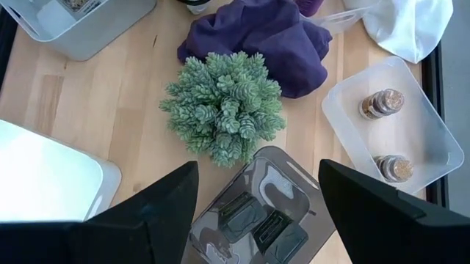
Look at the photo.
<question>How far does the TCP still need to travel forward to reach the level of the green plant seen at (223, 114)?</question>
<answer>Roughly 6.2 inches.</answer>
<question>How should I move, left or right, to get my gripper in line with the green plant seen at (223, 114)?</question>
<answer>Left.</answer>
